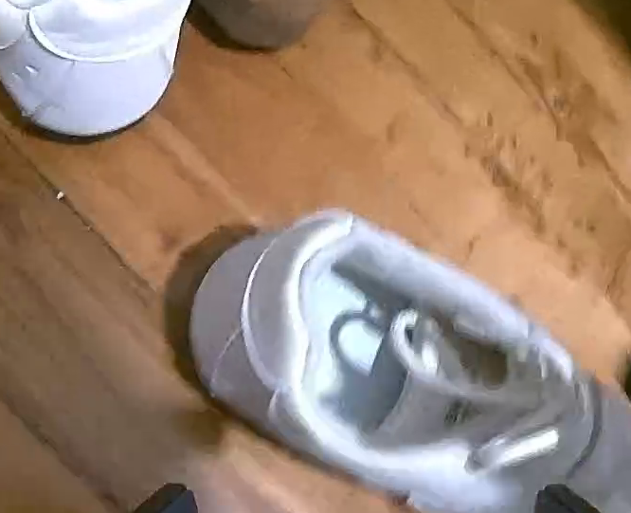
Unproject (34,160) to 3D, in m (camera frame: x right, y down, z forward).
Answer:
(-0.118, -0.043, 0.279)

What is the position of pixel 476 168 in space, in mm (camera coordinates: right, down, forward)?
(87, -49, 378)

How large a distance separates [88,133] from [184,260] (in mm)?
67

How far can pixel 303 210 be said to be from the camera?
1.052 ft

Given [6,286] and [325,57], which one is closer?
[6,286]

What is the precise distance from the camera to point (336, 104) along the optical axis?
34.9 cm

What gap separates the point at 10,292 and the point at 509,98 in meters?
0.300

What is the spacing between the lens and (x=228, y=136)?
0.318 m

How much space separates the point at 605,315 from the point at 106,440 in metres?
0.288

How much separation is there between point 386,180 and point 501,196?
0.075 metres

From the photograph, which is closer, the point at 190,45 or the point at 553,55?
the point at 190,45

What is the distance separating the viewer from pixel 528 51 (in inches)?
17.13

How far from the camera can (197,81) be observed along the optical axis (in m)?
0.320

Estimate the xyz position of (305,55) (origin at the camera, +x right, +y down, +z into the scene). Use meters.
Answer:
(-0.006, -0.103, 0.351)

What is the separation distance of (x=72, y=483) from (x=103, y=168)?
130 millimetres

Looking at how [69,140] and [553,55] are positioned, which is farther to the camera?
[553,55]

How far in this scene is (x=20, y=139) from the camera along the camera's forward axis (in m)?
0.279

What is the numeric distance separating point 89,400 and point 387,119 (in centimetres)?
20.4

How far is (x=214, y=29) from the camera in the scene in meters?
0.331

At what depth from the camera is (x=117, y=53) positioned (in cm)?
23.6

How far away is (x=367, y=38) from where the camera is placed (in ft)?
1.229
